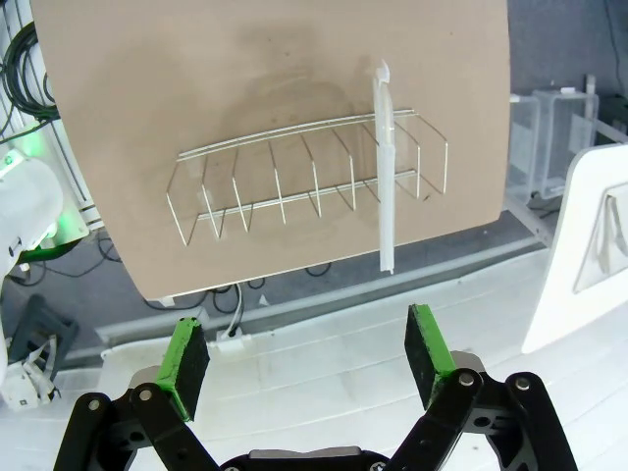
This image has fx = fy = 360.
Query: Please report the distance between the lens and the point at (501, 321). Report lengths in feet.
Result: Somewhere near 5.2 ft.
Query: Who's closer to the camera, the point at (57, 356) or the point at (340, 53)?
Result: That would be the point at (340, 53).
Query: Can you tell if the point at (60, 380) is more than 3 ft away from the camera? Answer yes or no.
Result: yes
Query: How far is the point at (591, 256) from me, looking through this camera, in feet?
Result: It's 2.3 ft away.
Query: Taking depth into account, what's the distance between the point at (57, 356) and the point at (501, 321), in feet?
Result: It's about 7.6 ft.
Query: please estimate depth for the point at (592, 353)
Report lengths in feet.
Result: Close to 4.2 ft.
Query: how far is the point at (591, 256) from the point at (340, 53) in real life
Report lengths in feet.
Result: Approximately 2.5 ft.
